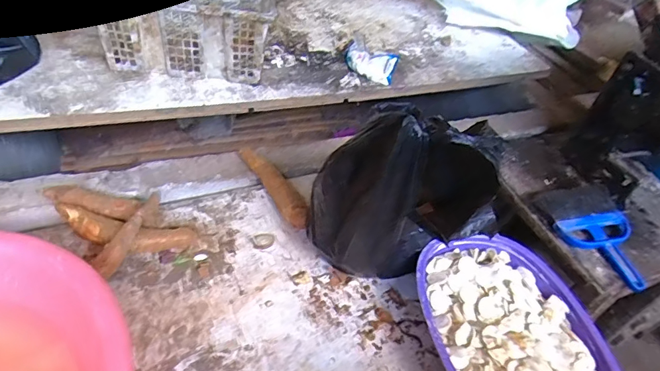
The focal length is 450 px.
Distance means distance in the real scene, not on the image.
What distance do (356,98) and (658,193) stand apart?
636 mm

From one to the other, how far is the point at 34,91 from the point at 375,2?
0.959m

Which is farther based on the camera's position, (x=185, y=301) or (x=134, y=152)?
(x=134, y=152)

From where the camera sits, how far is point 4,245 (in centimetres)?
51.3

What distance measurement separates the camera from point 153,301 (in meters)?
0.602

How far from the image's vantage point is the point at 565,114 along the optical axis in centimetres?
102.2

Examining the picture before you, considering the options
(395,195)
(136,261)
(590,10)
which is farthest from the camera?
(590,10)

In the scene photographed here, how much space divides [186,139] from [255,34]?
89.1cm

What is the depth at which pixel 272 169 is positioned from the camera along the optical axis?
30.48 inches

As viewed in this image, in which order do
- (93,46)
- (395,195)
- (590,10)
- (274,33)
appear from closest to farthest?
(395,195) → (93,46) → (274,33) → (590,10)

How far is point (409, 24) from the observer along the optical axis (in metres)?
1.286

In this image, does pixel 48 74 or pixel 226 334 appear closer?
pixel 226 334

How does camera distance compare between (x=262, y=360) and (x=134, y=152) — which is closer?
(x=262, y=360)

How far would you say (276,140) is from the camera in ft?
5.894

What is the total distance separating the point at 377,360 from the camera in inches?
22.83

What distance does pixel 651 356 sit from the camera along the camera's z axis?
4.348 ft

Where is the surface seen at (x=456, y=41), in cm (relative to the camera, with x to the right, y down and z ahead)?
(34.5, -39.4, 122.6)

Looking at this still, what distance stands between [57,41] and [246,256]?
0.698m

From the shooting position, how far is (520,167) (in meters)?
0.885

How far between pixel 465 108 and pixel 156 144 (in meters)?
1.080

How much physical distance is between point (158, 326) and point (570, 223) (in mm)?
673

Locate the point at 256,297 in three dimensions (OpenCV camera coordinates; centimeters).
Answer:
(-10.3, 15.7, 62.7)

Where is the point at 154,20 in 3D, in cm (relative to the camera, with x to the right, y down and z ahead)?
(-32.5, -30.6, 83.3)
